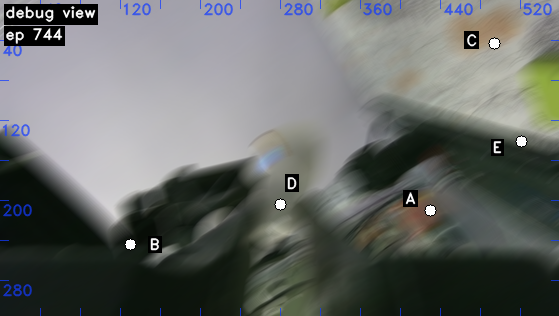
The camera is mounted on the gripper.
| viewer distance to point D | 0.124 m |
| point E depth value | 0.280 m |
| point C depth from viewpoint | 0.233 m |
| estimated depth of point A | 0.892 m |
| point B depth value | 0.271 m |
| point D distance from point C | 0.237 m |
